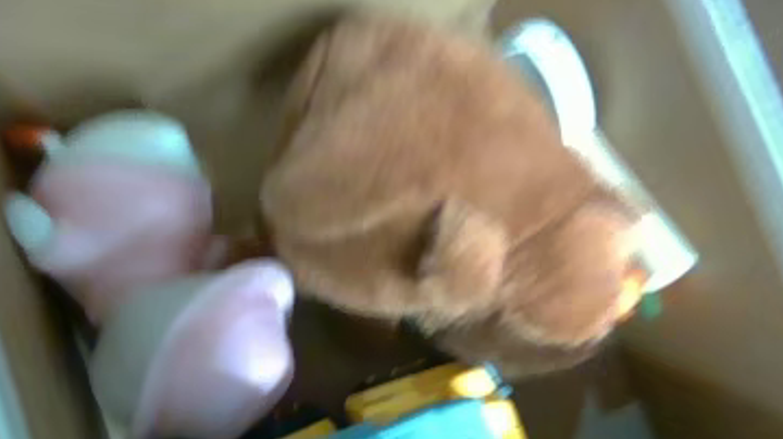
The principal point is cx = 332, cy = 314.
If the camera's axes are x right, y down, z forward, what are the coordinates of the brown plush toy relative to the camera, in centimetres?
(2.7, -2.1, 17.0)

